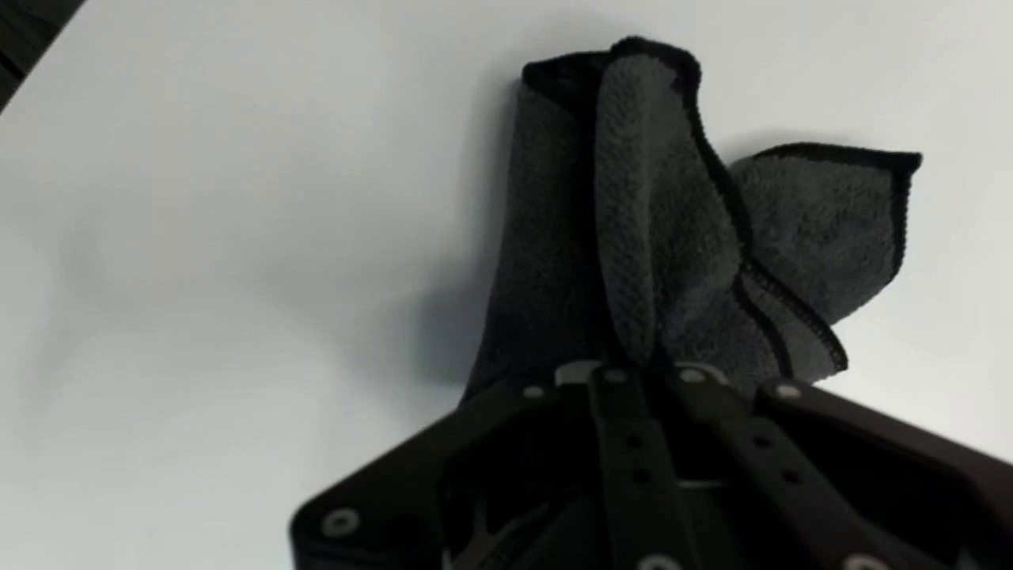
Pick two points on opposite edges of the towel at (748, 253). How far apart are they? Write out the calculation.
Actual size: about 13.3 cm
Edges: (506, 210), (890, 279)
Size in pixels = sqrt((890 - 506)^2 + (279 - 210)^2) = 390 px
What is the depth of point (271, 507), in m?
0.223
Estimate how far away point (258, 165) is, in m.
0.217
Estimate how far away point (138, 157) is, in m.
0.217
